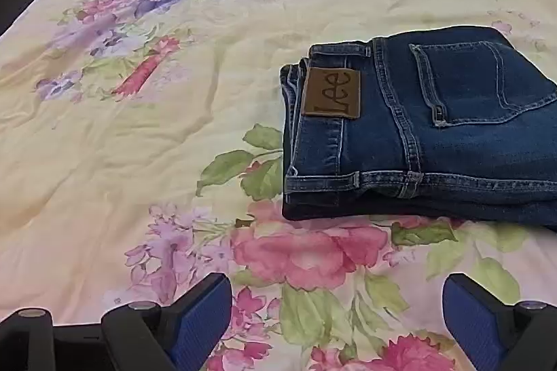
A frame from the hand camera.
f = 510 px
If we moved the jeans seen at (x=460, y=129) instead of the camera, which way sideways would it need to go to be horizontally centred in the photo? Answer: Left
Given that the jeans seen at (x=460, y=129) won't move, must the brown leather label seen at (x=331, y=89) go left or right to reach it? Answer: Right
Suppose the fingers open to 11 centimetres. Is the brown leather label seen at (x=331, y=89) narrow enough to slip between them? Answer: Yep
